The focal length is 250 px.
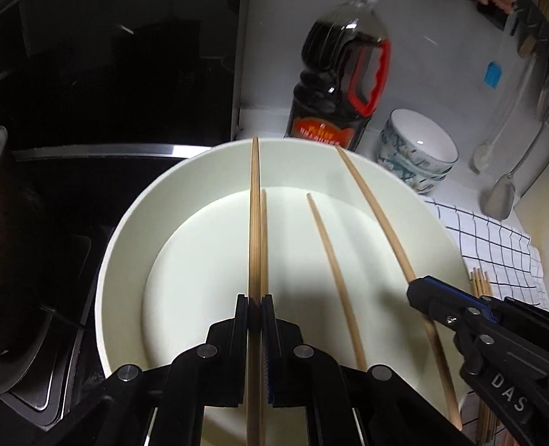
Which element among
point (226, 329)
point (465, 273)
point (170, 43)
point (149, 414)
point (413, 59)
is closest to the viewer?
point (149, 414)

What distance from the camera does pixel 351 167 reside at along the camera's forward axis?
0.785 ft

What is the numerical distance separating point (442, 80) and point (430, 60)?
0.136 ft

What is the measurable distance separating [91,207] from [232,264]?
19.8 cm

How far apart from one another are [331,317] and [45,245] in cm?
24.7

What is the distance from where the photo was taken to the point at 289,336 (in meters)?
0.09

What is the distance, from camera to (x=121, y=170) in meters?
0.29

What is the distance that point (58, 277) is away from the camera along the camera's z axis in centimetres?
15.6

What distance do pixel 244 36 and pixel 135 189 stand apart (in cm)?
24.1

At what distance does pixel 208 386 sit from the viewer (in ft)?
0.21

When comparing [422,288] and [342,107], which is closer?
[422,288]

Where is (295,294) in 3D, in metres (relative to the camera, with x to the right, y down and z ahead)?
(0.018, 0.058, 0.202)

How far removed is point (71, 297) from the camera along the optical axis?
17.2cm

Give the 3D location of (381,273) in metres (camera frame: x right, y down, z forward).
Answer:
(0.105, 0.048, 0.229)

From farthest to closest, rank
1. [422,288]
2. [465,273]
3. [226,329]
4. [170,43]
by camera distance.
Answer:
[170,43]
[465,273]
[422,288]
[226,329]

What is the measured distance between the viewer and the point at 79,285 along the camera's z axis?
0.612ft

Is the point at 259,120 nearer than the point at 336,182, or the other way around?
the point at 336,182

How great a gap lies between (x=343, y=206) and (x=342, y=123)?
0.307 feet

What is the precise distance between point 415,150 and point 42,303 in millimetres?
405

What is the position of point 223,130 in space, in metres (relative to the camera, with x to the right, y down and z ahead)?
(-0.064, -0.119, 0.305)

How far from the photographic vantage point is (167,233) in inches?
8.15

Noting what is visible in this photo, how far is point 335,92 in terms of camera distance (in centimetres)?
24.4

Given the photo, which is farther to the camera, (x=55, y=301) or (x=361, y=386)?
(x=55, y=301)
